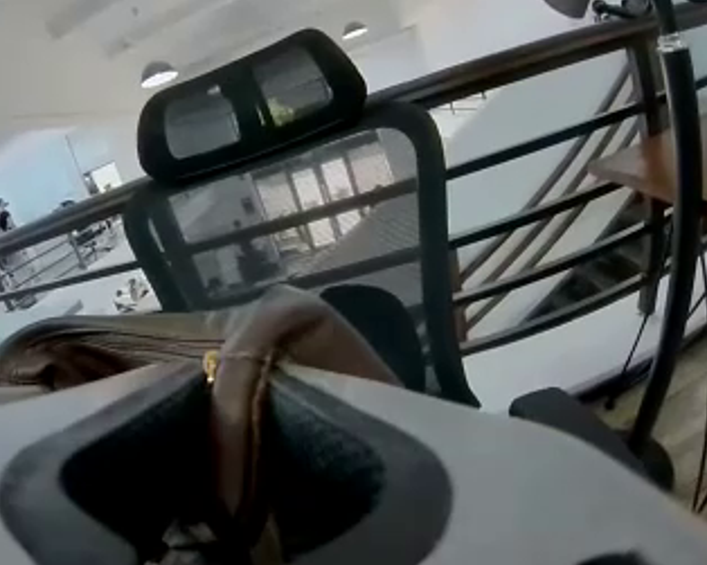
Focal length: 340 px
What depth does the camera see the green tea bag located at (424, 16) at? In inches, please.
The camera can't see the green tea bag from here.
Where along the depth axis is the spot at (32, 190), counting from the camera? In inches, please.
It's roughly 157.2 inches from the lens.
How far is the spot at (437, 329) away from the spot at (392, 160)? In inches, please.
approx 9.9 inches
Not the pixel distance, the real one: how far is the bag located at (244, 365) from the spot at (160, 284)? In inches, please.
About 19.0 inches.
